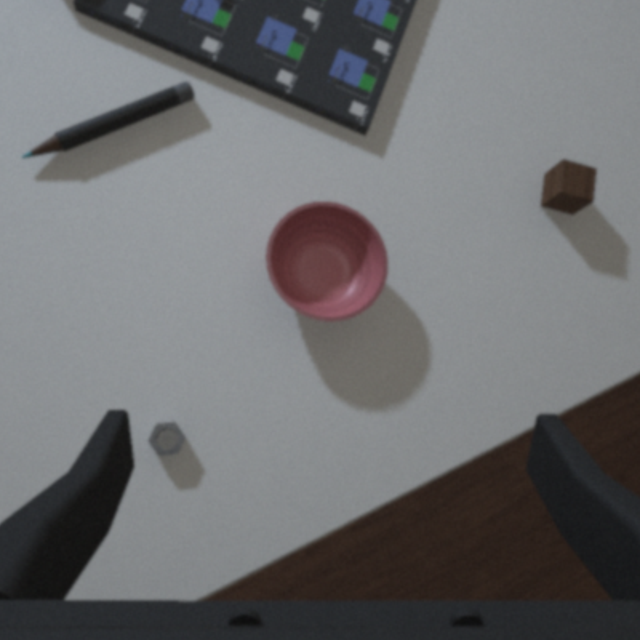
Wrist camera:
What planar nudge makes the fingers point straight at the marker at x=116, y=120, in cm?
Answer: Left: 12.6 cm, then up: 4.3 cm.
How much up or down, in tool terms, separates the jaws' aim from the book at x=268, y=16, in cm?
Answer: Up: 10.5 cm.
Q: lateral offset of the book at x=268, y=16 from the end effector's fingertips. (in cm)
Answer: Left: 2.9 cm.
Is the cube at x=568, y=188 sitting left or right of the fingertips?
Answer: Right.
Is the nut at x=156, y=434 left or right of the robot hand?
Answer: Left.
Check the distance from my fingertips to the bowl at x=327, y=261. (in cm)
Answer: 27.3 cm.
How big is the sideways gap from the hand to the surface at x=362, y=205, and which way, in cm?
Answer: Right: 3.6 cm.
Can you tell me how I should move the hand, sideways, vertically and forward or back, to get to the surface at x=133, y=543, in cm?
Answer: Left: 10.7 cm, then down: 17.7 cm, then forward: 15.2 cm.
